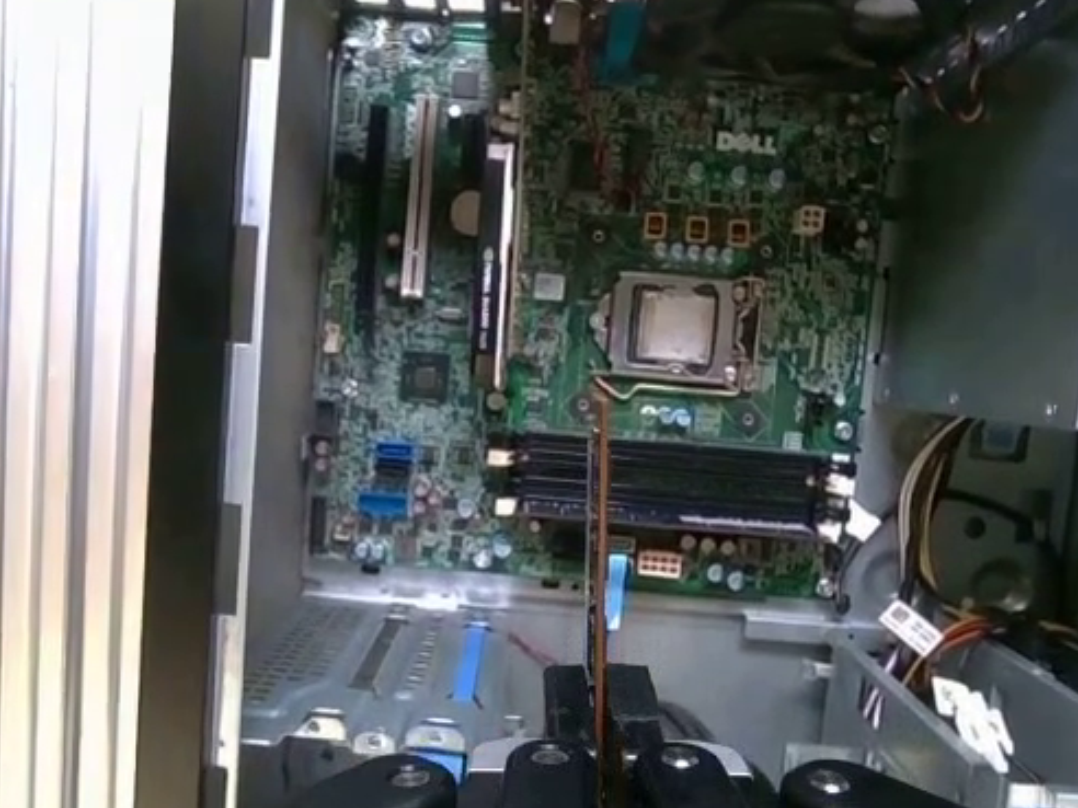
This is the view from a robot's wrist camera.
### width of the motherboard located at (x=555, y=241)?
0.244 m

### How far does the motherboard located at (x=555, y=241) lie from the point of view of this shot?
0.384 m

